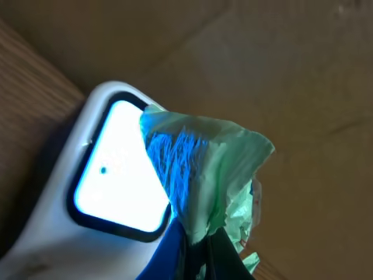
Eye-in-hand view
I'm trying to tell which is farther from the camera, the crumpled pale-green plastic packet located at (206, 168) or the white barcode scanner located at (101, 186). The white barcode scanner
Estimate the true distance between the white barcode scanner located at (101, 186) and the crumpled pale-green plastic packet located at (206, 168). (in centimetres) 8.6 cm
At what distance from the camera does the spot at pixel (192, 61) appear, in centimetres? 22.3 cm
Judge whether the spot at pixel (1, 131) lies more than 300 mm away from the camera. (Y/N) N
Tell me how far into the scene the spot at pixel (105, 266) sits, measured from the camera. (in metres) 0.144 m
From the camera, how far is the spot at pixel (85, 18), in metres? 0.222 m
